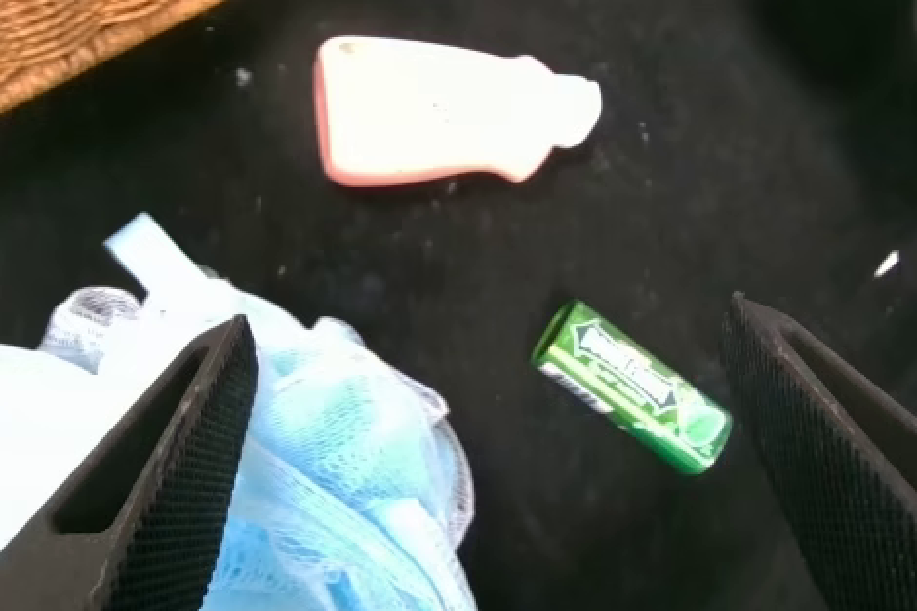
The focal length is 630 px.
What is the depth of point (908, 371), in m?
0.304
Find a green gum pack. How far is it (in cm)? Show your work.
Pixel: (590, 358)
Edge pixels: (549, 327), (721, 452)
Span in pixels = √((721 - 549)² + (452 - 327)²) = 213 px
Actual span ≈ 8.4 cm
Depth = focal length × actual span / span in pixels = 630 × 8.4 / 213 = 24.8 cm
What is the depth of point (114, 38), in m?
0.221
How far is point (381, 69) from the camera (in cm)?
22.5
